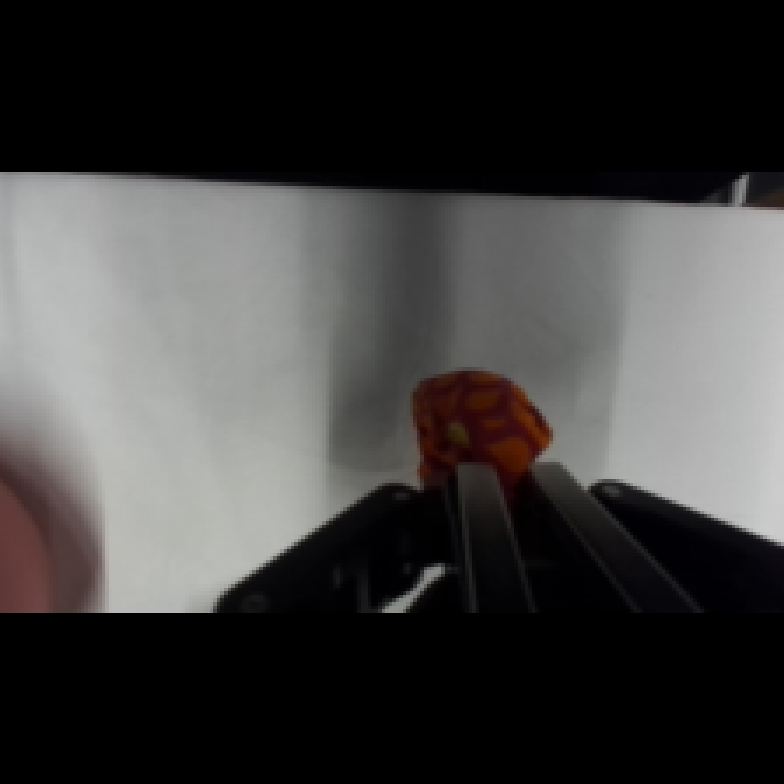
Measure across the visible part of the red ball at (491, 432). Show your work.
True size ≈ 4.3 cm
Edges: (418, 432), (551, 432)
Size in the image = 551 - 418 = 133 px
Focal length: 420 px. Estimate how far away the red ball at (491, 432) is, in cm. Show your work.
Depth = focal length * true size / size in the image = 420 * 4.3 / 133 = 13.6 cm
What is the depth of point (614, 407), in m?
0.21
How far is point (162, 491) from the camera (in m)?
0.20
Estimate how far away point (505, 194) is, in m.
0.19
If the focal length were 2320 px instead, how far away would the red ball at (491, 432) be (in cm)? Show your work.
Depth = focal length * true size / size in the image = 2320 * 4.3 / 133 = 75.0 cm
